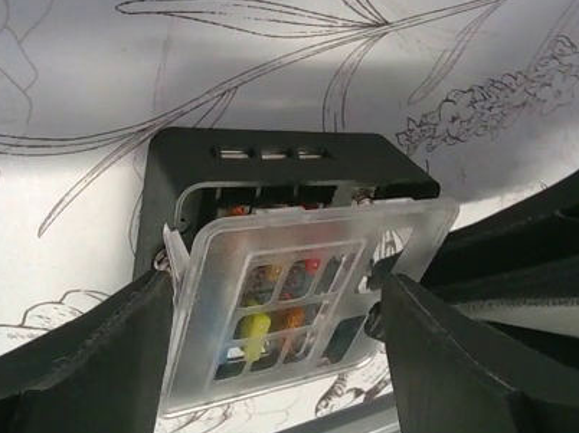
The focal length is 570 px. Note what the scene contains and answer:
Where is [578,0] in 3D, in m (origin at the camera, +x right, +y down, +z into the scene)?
(0.106, -0.079, 0.206)

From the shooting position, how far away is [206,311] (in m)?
0.159

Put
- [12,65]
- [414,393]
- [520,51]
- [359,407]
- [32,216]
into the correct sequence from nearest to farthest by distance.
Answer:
[414,393] → [12,65] → [32,216] → [520,51] → [359,407]

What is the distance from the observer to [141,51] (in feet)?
0.493

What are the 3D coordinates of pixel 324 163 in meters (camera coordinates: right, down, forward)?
(0.010, -0.016, 0.168)

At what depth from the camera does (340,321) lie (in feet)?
0.630

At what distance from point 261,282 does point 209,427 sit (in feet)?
0.447

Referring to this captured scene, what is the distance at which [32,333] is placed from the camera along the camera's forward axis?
190 millimetres

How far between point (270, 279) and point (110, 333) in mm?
70

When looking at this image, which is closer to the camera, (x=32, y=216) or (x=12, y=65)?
(x=12, y=65)

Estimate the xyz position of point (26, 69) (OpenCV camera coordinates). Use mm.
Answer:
(-66, -37, 141)

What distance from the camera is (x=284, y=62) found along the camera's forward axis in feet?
0.559

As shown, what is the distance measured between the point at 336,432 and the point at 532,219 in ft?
0.645

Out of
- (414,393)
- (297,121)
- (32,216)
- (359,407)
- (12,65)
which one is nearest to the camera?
(414,393)

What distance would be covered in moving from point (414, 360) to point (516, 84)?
146mm

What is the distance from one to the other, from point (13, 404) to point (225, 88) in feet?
0.395

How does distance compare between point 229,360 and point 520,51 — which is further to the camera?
point 520,51

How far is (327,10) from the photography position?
0.545ft

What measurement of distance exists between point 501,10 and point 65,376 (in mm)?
182

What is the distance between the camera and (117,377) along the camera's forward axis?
0.330ft

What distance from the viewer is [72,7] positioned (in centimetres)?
13.7

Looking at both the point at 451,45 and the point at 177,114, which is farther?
the point at 451,45

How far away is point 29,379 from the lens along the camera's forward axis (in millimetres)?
77
